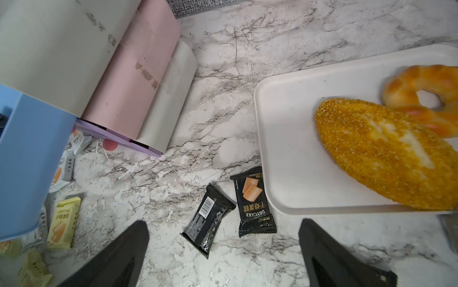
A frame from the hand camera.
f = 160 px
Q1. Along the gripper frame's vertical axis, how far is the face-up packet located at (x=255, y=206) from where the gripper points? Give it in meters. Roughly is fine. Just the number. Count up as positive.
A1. -0.10

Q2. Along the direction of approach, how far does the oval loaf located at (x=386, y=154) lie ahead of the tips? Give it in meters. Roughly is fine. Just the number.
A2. 0.09

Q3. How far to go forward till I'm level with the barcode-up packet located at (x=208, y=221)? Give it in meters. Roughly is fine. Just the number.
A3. 0.10

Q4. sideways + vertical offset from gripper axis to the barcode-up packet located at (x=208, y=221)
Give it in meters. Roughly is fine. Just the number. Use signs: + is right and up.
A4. [-0.02, -0.12]

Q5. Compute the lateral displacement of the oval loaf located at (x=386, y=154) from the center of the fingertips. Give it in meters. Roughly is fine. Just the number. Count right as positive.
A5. +0.18

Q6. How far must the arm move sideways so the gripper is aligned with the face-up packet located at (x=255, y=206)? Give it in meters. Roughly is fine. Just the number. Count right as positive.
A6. +0.05

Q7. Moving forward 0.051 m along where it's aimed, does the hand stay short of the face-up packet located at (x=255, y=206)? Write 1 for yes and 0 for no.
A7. 1

